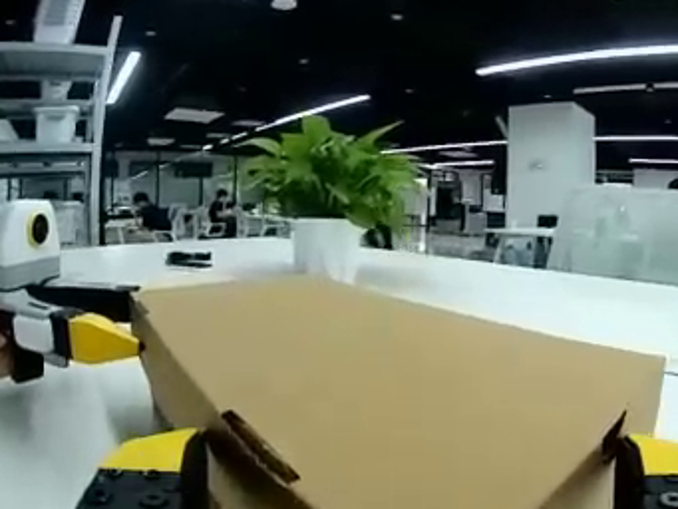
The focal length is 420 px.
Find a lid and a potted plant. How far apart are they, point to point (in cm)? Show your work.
Lid: pixel (422, 424), depth ≈ 11.5 cm
Potted plant: pixel (329, 179), depth ≈ 78.6 cm
Gap in the image plane ≈ 22.9 cm
Depth gap = 78.6 − 11.5 = 67.1 cm
Distance = √(gap in the image plane² + depth gap²) = √(22.9² + 67.1²) = 70.9 cm
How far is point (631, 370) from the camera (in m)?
0.143
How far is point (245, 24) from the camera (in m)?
3.281
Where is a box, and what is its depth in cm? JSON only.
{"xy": [412, 474], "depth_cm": 9.2}
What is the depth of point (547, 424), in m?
0.112
